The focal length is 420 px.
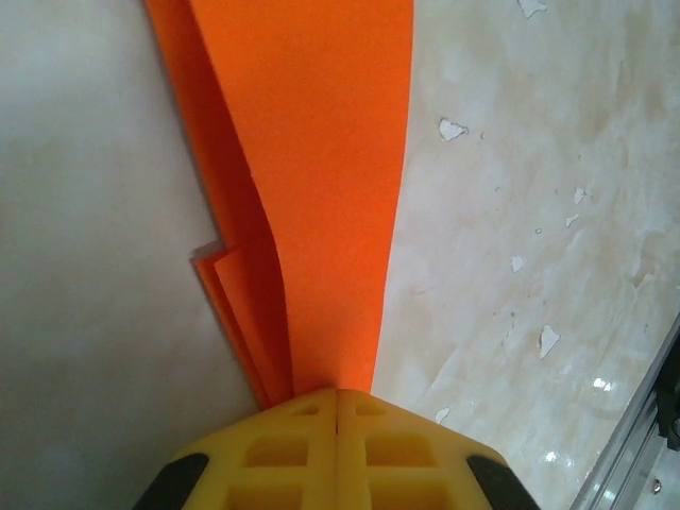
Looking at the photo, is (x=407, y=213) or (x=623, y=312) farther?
(x=623, y=312)

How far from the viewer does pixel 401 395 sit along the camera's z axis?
0.110 m

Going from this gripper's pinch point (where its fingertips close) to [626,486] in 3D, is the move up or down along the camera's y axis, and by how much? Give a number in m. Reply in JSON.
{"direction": "down", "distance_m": 0.102}

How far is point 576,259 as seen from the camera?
0.165 metres

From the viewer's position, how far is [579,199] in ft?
0.526

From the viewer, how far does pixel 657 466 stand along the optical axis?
0.930 ft

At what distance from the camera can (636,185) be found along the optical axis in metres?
0.196

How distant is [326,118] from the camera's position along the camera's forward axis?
0.257ft

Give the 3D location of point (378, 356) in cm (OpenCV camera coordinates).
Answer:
(1.1, 2.4, 10.3)

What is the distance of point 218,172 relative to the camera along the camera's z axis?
0.231 feet

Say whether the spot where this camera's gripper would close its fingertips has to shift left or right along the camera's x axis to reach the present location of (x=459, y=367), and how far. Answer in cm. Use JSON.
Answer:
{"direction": "right", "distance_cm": 3.7}

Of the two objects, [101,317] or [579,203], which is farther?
[579,203]

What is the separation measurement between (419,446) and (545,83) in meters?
0.122

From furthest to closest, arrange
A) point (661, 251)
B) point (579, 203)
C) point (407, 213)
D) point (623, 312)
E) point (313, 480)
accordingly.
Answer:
point (661, 251), point (623, 312), point (579, 203), point (407, 213), point (313, 480)

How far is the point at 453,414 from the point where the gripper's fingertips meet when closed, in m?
0.050

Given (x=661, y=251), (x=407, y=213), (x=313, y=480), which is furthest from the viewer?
(x=661, y=251)

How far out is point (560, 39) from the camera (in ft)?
0.448

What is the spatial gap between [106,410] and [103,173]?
0.037 m

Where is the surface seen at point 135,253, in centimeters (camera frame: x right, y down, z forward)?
(-3.1, -0.1, 6.6)

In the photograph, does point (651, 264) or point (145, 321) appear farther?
point (651, 264)

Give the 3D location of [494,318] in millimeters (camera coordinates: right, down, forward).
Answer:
(52, 19, 134)

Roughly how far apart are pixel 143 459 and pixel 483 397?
10.5 cm

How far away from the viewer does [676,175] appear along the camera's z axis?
0.760 feet

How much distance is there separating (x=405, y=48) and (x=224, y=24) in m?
0.039

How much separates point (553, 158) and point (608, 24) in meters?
0.062

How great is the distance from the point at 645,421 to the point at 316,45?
30.4 centimetres

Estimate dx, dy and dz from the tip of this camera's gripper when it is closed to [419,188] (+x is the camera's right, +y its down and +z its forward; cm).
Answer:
(2.1, -5.2, 1.0)
